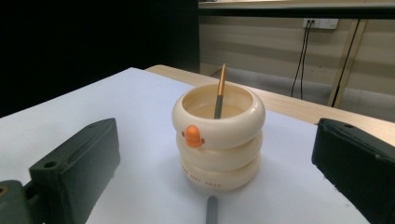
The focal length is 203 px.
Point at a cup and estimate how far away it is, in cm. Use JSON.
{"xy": [219, 137], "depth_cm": 18.8}
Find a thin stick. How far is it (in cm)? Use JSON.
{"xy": [221, 91], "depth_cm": 23.7}
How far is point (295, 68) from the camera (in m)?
1.35
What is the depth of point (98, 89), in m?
0.51
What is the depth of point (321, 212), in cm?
20.6
